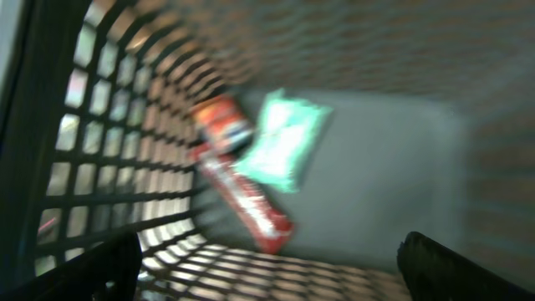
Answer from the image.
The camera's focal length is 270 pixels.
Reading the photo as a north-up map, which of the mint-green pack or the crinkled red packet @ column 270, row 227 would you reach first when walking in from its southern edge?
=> the crinkled red packet
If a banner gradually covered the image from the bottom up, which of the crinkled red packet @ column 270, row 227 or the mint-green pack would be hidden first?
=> the crinkled red packet
